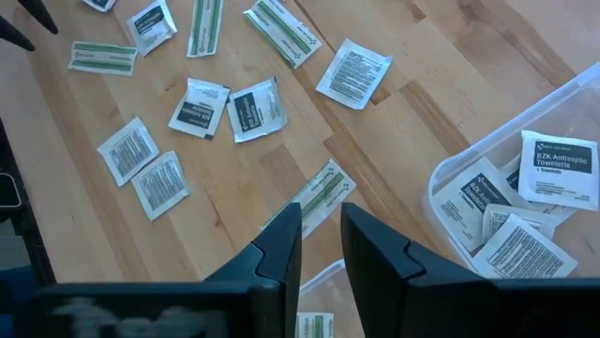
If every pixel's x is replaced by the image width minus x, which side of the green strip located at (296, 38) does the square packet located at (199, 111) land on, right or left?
right
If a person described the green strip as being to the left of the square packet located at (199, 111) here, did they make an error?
yes
